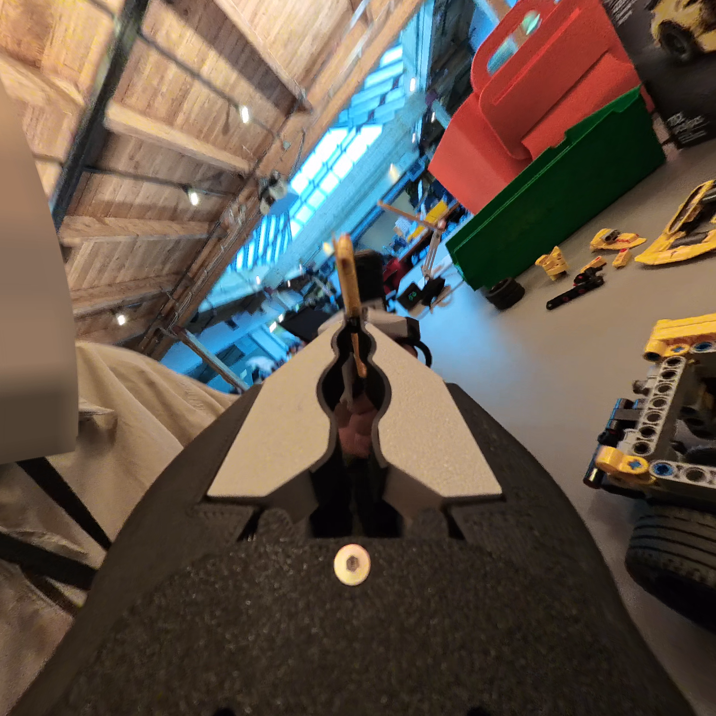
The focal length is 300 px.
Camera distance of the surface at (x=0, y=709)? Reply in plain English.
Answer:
I'd say 166 millimeters.
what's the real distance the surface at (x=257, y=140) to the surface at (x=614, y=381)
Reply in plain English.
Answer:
approx 5627 millimeters
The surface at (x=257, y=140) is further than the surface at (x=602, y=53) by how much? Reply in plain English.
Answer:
Around 3949 millimeters deeper.
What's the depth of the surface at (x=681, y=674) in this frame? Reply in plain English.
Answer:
The surface at (x=681, y=674) sits about 103 millimeters away.
